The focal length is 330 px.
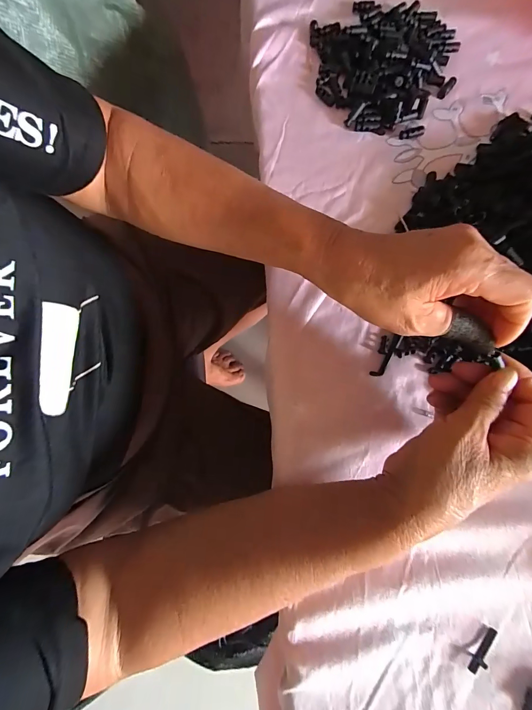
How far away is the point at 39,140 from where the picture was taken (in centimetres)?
21.4

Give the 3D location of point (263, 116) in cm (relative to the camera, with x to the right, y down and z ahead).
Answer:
(-0.3, -25.5, 35.4)

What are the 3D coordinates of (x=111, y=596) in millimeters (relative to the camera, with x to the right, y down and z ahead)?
(-107, 168, 231)

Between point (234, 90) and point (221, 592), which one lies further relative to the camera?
point (234, 90)

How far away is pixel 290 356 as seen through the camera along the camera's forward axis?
308 mm

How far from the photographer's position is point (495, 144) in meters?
0.339

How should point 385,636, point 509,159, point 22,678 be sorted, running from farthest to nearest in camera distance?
point 509,159 > point 385,636 > point 22,678

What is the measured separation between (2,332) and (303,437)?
0.227m

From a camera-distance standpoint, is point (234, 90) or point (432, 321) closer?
point (432, 321)

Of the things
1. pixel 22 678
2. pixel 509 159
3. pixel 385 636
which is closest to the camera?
pixel 22 678

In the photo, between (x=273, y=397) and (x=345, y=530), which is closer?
(x=345, y=530)

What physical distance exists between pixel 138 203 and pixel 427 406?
305 millimetres

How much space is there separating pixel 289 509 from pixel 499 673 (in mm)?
204

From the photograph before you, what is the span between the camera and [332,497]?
25.2 centimetres

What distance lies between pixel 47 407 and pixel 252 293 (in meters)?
0.313

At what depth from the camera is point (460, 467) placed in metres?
0.206

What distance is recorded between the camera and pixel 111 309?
29.9 centimetres

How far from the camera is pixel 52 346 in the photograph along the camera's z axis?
230mm

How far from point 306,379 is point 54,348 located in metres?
0.200

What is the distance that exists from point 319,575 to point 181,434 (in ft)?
0.836

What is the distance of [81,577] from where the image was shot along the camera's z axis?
0.753 ft

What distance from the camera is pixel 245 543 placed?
243mm

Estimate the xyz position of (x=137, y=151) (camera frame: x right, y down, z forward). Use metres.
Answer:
(-0.098, -0.155, 0.252)
